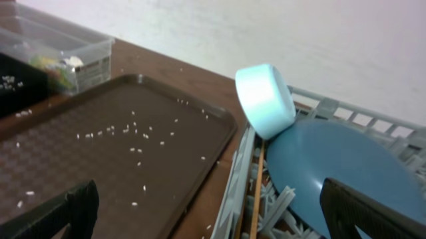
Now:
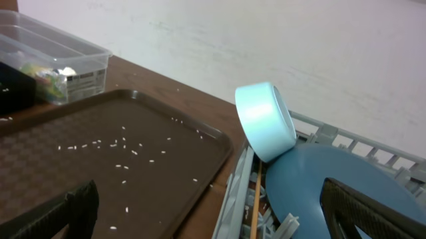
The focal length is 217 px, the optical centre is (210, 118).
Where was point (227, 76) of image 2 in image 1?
[229, 52]
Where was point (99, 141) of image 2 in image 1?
[112, 127]
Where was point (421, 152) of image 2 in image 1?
[422, 118]
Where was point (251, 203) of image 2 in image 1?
[254, 176]
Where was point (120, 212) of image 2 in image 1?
[139, 190]
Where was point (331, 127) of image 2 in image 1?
[331, 100]
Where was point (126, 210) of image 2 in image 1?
[144, 188]
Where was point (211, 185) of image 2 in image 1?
[218, 162]
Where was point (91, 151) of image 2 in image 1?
[106, 137]
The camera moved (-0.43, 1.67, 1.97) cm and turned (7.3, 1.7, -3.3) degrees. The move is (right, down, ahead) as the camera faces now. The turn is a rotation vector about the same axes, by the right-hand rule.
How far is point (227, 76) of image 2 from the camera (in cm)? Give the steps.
Match in image 1: (229, 52)
Lens distortion: small
Corrected for the turn = (229, 52) rotated by (-7.3, -1.7, 3.3) degrees = (225, 82)
Disparity in y = 82 - 76 = 6 px, too small to triangulate
Estimated depth ≈ 62.0 cm
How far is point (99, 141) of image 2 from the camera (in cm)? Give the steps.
Match in image 1: (112, 127)
Lens distortion: small
Corrected for the turn = (112, 127) rotated by (-7.3, -1.7, 3.3) degrees = (102, 149)
Disparity in y = 149 - 141 = 8 px, too small to triangulate
Estimated depth ≈ 35.6 cm
